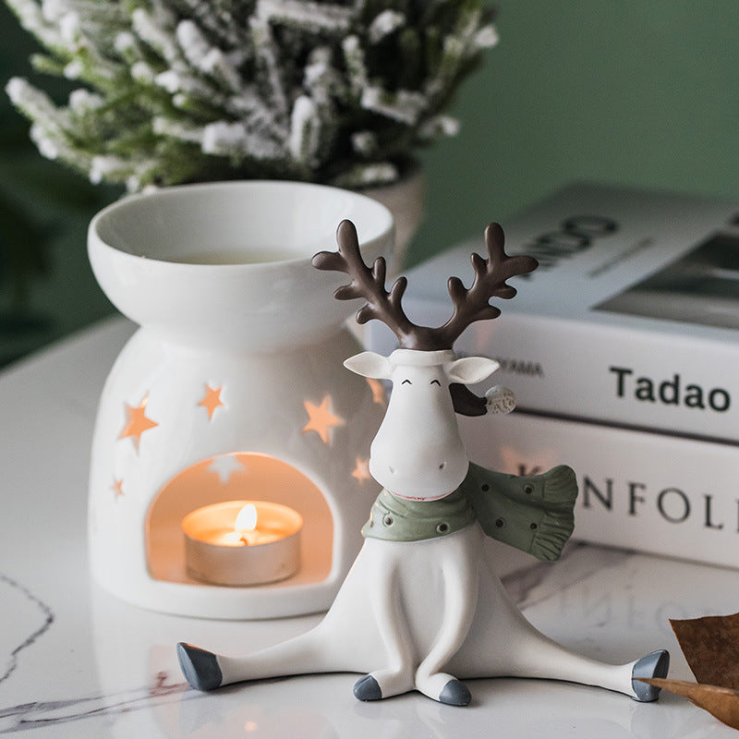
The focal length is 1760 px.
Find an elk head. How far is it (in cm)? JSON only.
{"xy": [423, 365], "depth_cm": 51.1}
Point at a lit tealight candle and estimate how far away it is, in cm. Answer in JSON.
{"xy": [242, 542], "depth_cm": 58.7}
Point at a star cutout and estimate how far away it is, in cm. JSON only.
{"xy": [137, 422], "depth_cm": 57.8}
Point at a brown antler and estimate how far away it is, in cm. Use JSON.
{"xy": [456, 289], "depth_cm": 51.0}
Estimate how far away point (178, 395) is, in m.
0.57
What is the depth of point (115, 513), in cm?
58.2
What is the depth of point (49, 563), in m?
0.62
